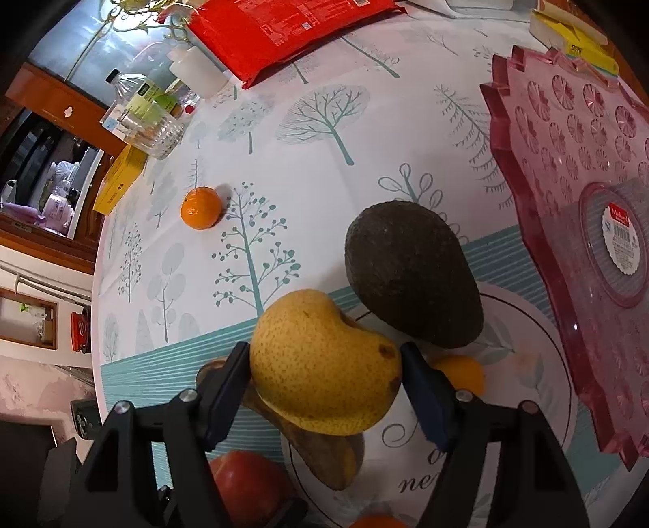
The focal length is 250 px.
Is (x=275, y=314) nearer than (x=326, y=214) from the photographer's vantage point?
Yes

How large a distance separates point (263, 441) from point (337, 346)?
0.124 meters

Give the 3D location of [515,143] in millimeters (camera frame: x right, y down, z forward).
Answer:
(81, -57, 70)

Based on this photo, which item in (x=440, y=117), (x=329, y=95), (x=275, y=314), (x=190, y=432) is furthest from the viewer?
(x=329, y=95)

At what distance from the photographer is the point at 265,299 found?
17.6 centimetres

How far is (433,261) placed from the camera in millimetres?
94

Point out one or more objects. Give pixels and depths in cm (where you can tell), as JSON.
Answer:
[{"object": "pink tray", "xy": [568, 163]}, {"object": "avocado", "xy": [412, 274], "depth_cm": 9.5}, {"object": "yellow pear", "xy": [325, 362], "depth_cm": 8.8}]

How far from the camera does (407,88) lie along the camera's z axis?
0.171 metres

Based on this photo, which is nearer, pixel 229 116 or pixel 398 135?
pixel 398 135

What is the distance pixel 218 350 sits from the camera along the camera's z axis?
0.603 ft

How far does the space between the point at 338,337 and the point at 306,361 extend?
0.015 m

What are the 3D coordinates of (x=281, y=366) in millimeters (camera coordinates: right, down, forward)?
(-17, 34, 91)

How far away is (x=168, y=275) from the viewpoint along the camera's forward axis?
231 millimetres

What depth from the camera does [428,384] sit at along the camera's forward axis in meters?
0.081

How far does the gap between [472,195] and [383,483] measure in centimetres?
19.6

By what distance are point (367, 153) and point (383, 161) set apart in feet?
0.050

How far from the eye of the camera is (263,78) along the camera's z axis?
0.867 feet

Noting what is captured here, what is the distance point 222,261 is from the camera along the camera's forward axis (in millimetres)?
201
